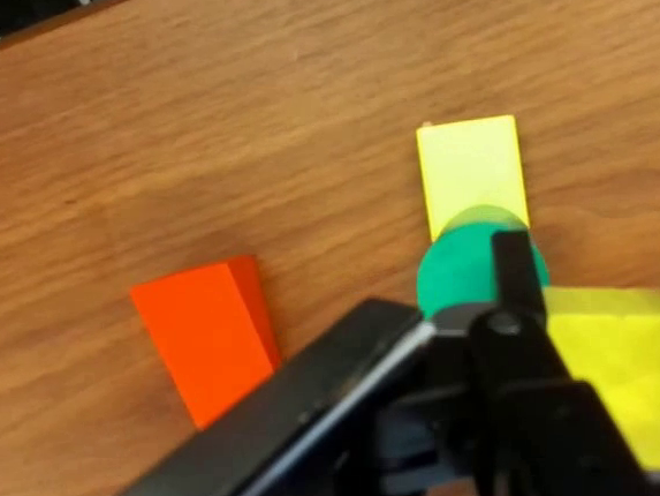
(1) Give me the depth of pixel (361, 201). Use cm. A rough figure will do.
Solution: About 28 cm from the camera.
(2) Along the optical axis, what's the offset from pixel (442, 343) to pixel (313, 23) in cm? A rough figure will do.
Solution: About 15 cm further away.
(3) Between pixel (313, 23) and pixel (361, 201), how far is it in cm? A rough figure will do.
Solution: Around 6 cm, point to point.
